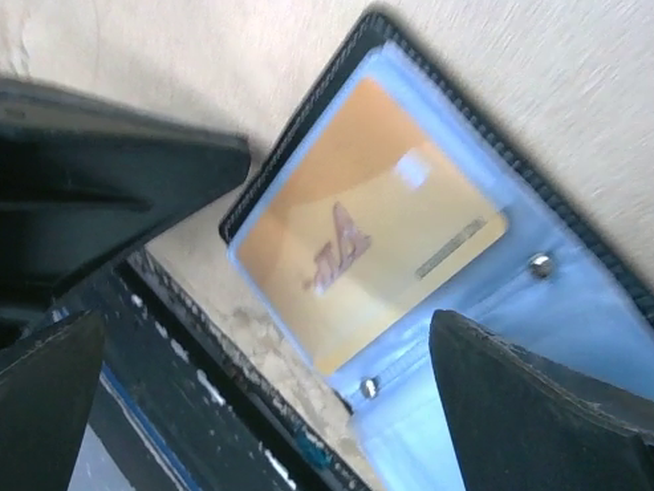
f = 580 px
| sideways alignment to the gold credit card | right: 3.3 centimetres |
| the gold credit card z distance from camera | 16.4 centimetres |
